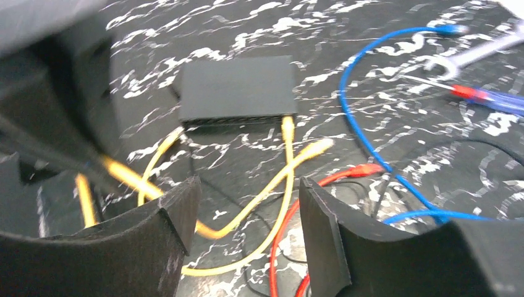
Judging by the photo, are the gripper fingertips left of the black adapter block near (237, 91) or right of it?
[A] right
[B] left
[A] right

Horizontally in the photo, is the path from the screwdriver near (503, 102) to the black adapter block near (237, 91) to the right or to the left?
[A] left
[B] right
[A] left

